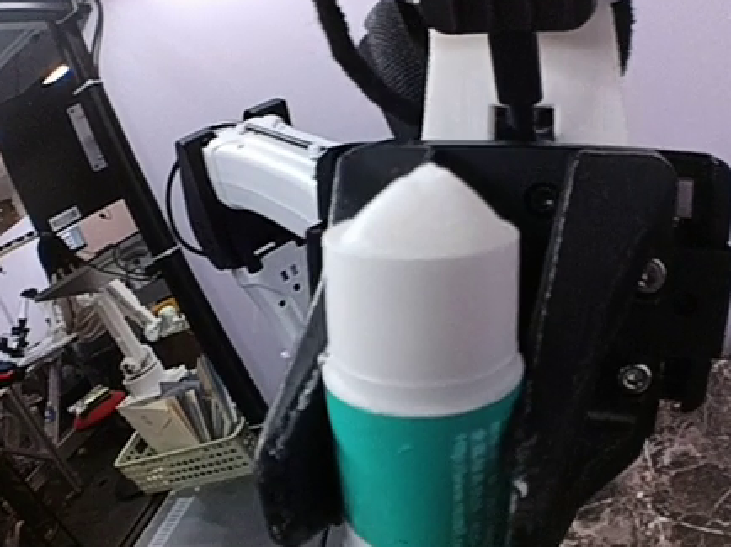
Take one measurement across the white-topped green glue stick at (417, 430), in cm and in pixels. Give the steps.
Physical size: about 1.8 cm
Edges: (334, 430), (504, 430)
Apparent size = 504 - 334 = 170 px
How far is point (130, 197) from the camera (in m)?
0.691
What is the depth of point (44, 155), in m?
0.722
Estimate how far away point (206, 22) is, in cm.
60.7
